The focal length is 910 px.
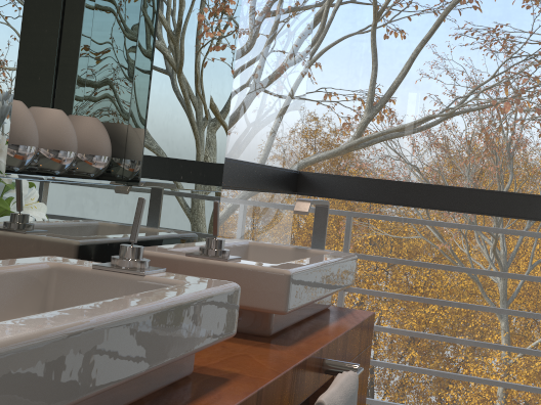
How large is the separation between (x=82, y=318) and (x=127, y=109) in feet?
3.61

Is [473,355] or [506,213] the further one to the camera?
[473,355]

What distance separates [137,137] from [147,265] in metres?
0.60

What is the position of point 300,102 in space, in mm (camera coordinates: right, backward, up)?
(175, -5305, 584)

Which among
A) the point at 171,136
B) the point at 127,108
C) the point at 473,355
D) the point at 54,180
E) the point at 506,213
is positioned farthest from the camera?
the point at 473,355

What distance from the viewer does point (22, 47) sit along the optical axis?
6.17 feet

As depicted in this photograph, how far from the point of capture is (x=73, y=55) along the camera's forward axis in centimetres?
202

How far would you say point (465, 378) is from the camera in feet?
23.2

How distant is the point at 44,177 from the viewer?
5.35ft

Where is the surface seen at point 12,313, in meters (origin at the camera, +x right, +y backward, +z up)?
(-0.38, -1.33, -0.16)

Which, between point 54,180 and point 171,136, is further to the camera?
point 171,136

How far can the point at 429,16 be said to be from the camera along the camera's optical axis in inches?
223

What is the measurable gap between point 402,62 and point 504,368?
30697 mm

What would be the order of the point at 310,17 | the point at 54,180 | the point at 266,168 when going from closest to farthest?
the point at 54,180
the point at 266,168
the point at 310,17

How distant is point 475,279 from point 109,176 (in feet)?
110

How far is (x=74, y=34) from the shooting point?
202 centimetres

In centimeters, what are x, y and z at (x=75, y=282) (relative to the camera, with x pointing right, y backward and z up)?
(-31, -142, -13)

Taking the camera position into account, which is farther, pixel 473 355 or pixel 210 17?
pixel 473 355

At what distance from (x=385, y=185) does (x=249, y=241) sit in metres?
1.08

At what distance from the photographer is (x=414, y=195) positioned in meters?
3.41

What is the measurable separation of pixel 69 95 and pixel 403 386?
52.1 meters

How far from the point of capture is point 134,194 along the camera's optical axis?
6.55ft

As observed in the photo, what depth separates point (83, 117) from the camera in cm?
189
